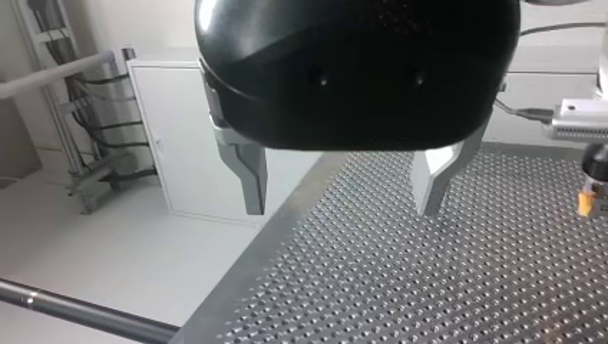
(1) Depth comparison between the point at column 306, row 265 and the point at column 95, row 283: which is farther?
Solution: point at column 95, row 283
(2) The point at column 508, row 171 — depth? (Unit: meters) Number only.
Solution: 0.78
(3) Give the depth of the point at column 76, row 215 relative to the camera. (Unit: meters) Number only.
Solution: 2.16
(4) The point at column 149, row 50 — depth? (Unit: meters) Number only.
Solution: 1.97
